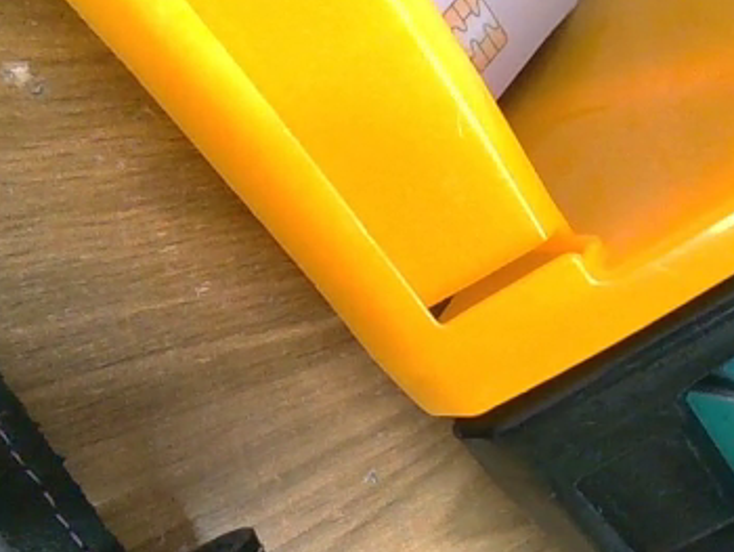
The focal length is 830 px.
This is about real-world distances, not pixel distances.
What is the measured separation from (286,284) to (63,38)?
0.043 m

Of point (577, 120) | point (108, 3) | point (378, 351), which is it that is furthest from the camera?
point (577, 120)

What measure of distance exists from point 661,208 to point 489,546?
3.13 inches

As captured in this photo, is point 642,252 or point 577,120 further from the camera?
point 577,120

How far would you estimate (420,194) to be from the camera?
91mm

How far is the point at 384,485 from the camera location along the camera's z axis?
134 mm

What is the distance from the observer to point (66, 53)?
109 millimetres

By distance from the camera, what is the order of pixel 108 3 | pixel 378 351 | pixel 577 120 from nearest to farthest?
pixel 108 3 → pixel 378 351 → pixel 577 120

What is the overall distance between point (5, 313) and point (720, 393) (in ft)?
0.299

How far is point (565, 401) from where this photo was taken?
10.0 centimetres

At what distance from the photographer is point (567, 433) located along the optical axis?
0.338 ft

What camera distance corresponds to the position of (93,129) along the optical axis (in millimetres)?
110

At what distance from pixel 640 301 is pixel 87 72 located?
7.5cm

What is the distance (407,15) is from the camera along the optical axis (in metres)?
0.082

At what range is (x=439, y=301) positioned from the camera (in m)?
0.097

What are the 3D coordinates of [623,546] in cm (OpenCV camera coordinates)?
(3.8, 4.0, 11.7)

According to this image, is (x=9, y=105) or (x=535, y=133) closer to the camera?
(x=9, y=105)

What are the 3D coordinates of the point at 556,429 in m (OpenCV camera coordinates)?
(0.024, 0.020, 0.102)

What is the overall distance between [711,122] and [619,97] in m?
0.020

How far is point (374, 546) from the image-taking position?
0.131 metres

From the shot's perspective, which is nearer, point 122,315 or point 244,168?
point 244,168

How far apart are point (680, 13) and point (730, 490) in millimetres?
73

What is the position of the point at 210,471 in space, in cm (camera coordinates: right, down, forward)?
(-2.2, 2.7, 11.5)
